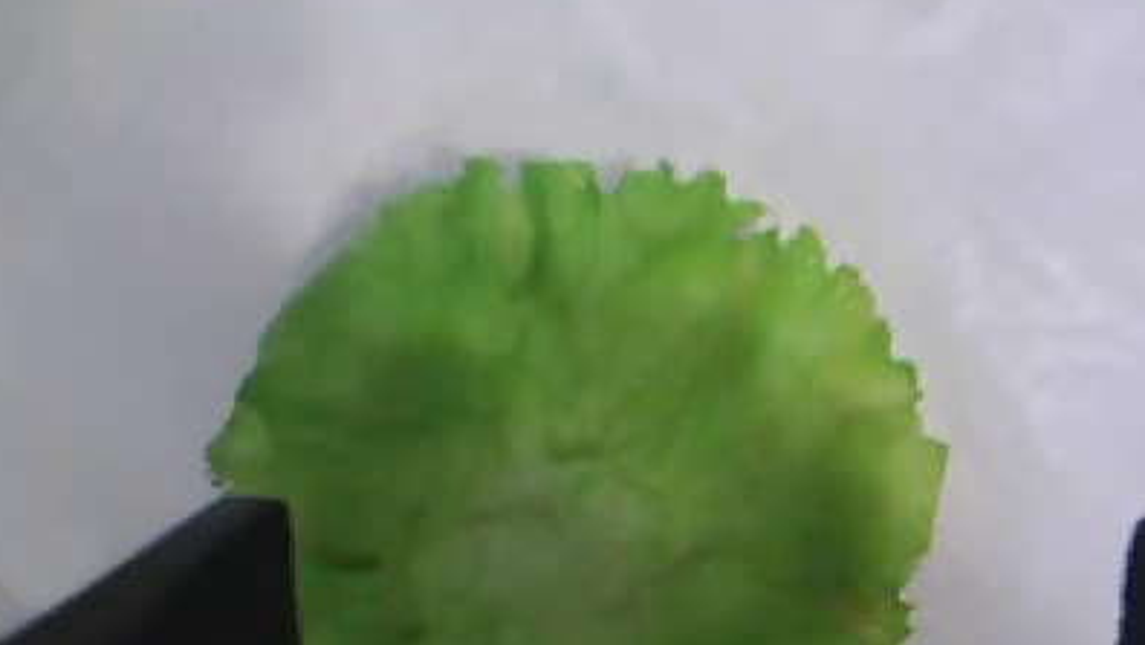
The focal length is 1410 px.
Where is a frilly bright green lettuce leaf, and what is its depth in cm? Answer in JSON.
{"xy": [599, 461], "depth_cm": 22.0}
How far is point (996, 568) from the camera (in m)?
0.227
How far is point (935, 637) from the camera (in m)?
0.228
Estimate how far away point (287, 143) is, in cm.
25.0
